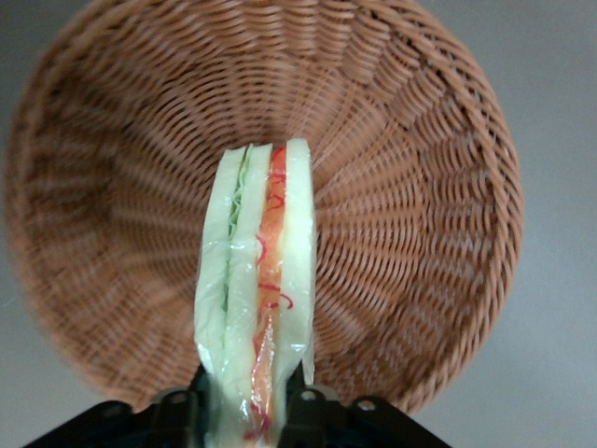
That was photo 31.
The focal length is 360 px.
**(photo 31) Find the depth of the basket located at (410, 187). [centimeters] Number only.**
23.6

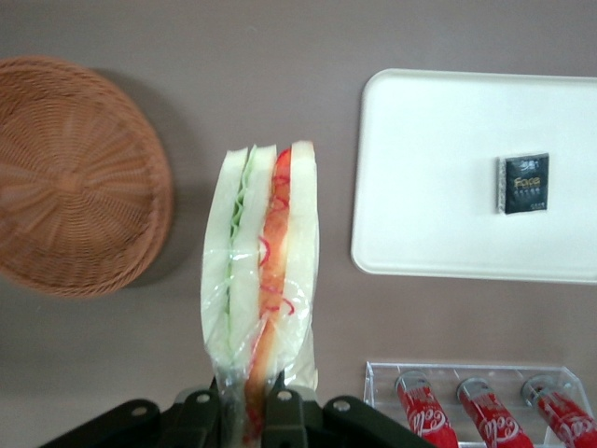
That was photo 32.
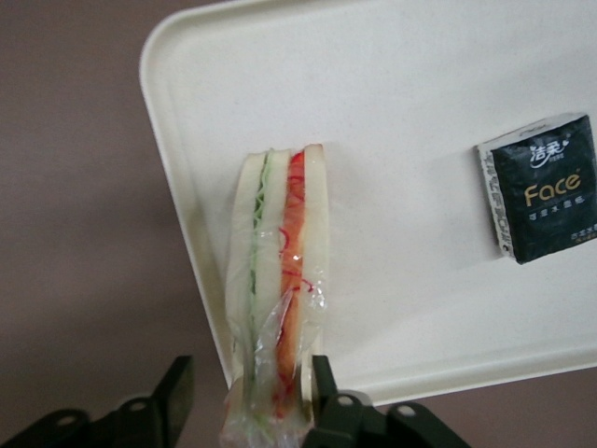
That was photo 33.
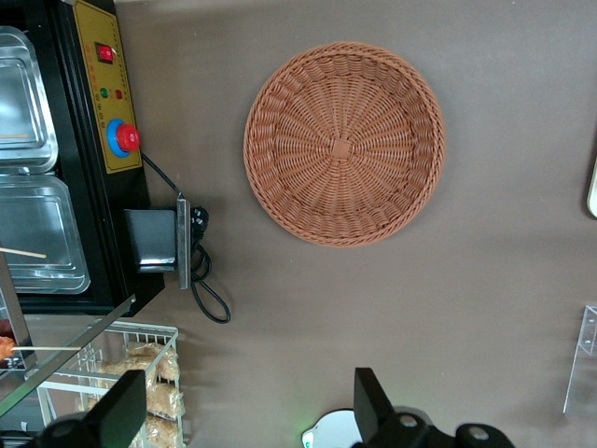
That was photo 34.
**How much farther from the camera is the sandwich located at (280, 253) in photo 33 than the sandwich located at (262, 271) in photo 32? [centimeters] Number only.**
2.4

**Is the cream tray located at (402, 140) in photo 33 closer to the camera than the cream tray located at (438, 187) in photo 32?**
Yep

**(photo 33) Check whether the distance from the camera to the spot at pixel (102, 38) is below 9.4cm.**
Nope

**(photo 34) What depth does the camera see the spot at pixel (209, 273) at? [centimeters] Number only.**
67.7

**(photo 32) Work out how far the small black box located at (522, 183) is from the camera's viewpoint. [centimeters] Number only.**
46.5

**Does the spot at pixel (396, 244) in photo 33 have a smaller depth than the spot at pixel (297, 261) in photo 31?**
Nope

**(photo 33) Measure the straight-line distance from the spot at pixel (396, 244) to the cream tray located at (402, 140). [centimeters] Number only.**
6.7

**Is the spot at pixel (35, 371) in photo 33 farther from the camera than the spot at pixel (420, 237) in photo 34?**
Nope

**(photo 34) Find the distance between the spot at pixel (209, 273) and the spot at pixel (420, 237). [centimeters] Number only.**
38.5

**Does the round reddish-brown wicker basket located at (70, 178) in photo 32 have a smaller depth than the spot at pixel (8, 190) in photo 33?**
Nope

